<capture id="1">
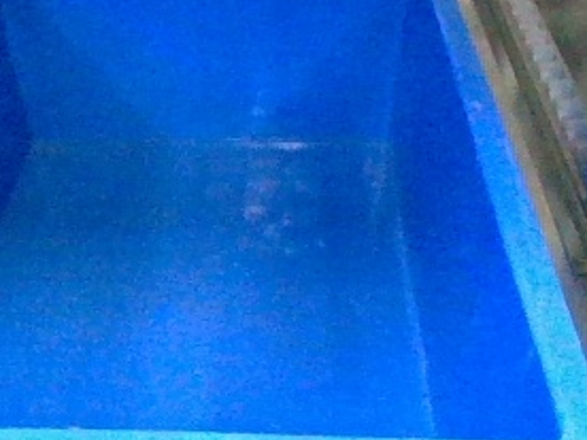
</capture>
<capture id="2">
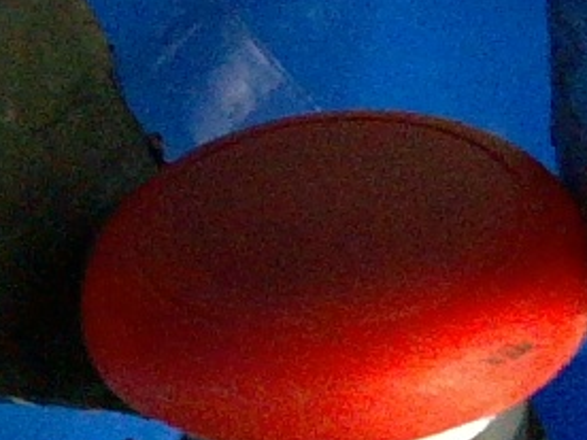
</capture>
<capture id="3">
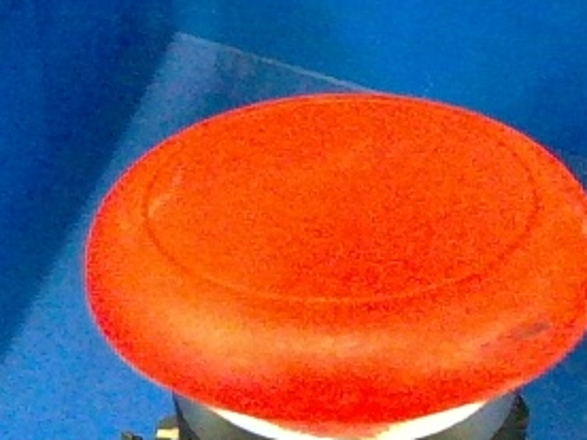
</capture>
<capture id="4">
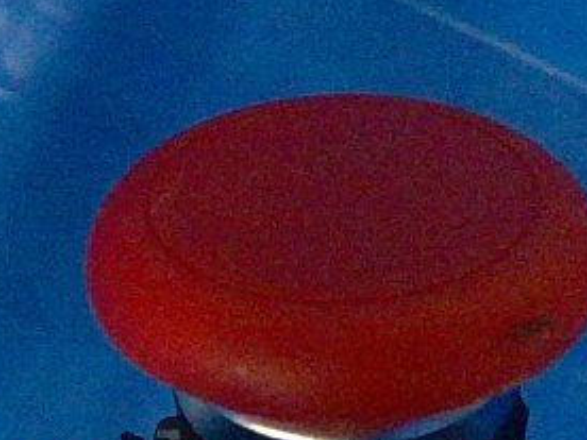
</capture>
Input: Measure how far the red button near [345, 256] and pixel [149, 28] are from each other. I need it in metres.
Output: About 0.184 metres
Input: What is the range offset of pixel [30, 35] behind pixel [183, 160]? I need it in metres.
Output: About 0.150 metres
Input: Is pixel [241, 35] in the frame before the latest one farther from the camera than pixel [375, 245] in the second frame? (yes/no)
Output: Yes
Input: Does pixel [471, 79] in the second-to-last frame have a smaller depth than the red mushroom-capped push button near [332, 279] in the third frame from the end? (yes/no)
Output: No
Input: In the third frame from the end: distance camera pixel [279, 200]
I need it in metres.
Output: About 0.072 metres
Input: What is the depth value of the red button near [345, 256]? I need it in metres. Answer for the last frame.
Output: About 0.065 metres
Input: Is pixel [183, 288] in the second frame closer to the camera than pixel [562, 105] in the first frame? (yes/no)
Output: Yes
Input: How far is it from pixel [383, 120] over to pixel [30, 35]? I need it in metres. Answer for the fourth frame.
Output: About 0.169 metres
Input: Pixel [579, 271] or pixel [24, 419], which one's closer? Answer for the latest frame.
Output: Pixel [579, 271]
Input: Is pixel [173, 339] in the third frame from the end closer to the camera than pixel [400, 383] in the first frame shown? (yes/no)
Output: Yes
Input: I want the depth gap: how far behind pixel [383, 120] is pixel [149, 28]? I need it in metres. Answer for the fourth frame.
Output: About 0.155 metres
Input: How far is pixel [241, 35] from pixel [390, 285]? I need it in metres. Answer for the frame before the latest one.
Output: About 0.492 metres
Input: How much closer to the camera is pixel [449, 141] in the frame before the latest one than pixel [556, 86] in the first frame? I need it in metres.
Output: 0.684 metres
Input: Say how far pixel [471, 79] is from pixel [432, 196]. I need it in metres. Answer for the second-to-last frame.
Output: About 0.457 metres
